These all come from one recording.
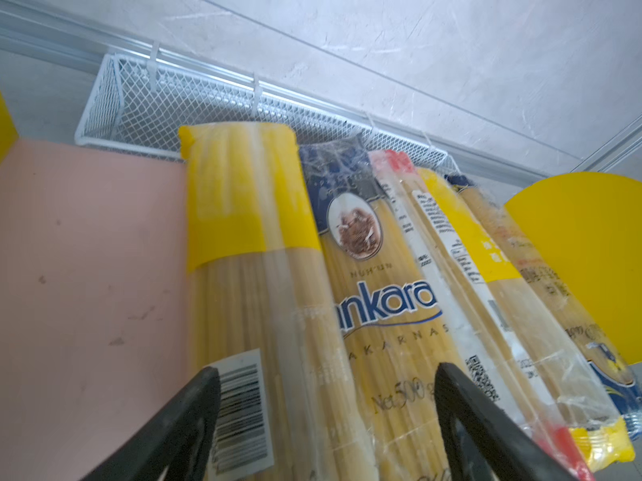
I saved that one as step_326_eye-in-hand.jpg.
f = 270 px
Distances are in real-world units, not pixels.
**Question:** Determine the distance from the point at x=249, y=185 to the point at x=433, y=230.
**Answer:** Approximately 14.0cm.

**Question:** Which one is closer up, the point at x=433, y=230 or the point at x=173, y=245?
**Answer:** The point at x=173, y=245 is nearer the lens.

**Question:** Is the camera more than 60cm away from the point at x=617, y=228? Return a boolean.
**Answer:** False

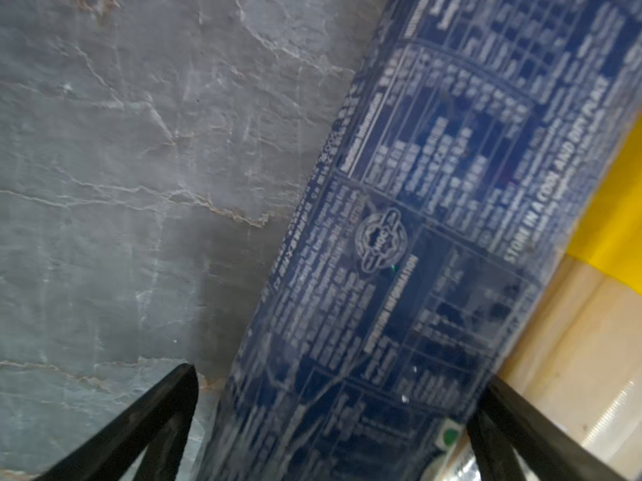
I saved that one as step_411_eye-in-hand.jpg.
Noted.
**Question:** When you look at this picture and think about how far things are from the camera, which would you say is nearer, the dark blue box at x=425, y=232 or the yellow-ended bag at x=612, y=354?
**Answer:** The dark blue box is closer to the camera.

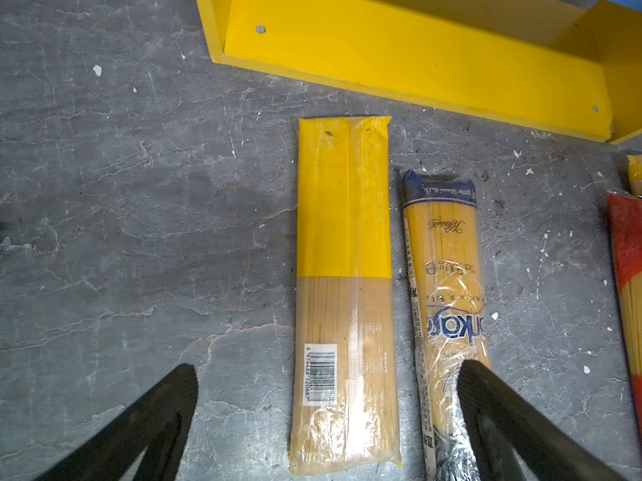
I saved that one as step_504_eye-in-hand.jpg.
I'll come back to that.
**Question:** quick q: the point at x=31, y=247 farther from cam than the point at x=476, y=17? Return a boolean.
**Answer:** False

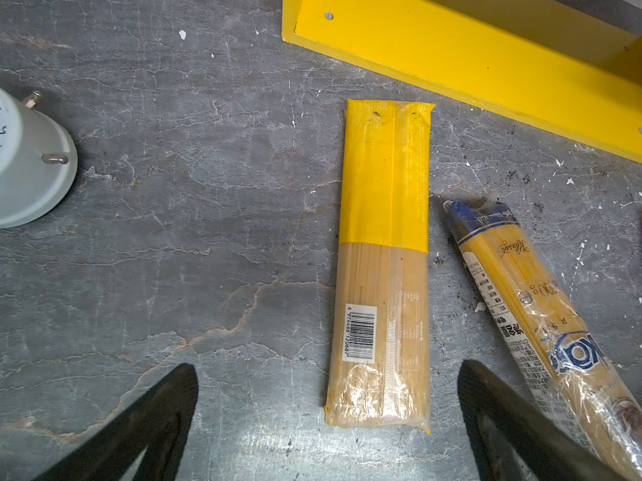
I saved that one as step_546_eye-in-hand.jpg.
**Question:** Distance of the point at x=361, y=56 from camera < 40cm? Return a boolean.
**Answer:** True

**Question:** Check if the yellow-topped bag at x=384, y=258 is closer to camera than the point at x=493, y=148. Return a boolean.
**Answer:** True

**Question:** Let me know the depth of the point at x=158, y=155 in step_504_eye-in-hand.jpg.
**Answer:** Estimated at 23.3cm.

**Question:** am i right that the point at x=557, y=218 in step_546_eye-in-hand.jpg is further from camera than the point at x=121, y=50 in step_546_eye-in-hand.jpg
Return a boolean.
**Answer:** True

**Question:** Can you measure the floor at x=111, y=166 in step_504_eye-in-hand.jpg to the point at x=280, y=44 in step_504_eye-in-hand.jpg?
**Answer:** ~18.6cm

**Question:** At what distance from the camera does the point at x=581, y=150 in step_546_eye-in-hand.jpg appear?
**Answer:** It's roughly 32.3cm from the lens.

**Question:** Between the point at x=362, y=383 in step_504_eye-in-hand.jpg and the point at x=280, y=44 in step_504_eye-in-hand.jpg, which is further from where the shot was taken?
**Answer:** The point at x=280, y=44 in step_504_eye-in-hand.jpg sits farther back.

